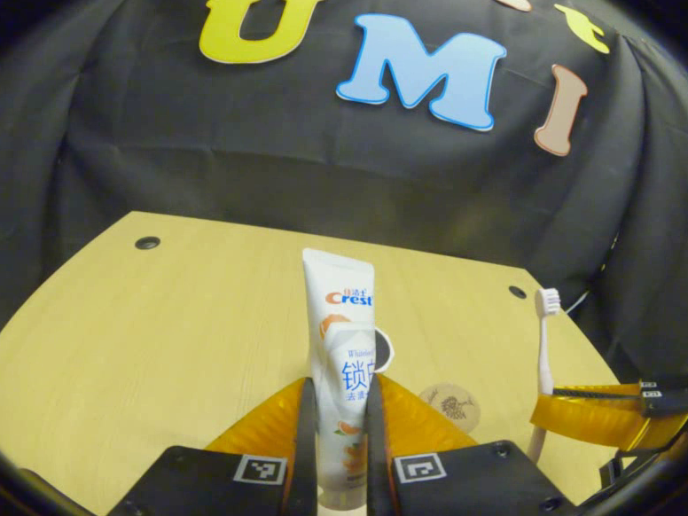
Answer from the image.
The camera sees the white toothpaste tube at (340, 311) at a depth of 12.7 cm.
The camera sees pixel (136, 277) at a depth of 42.5 cm.
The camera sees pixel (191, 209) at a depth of 65.7 cm.
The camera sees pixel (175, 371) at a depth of 28.6 cm.
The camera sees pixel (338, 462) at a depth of 10.5 cm.
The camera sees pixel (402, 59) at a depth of 47.6 cm.
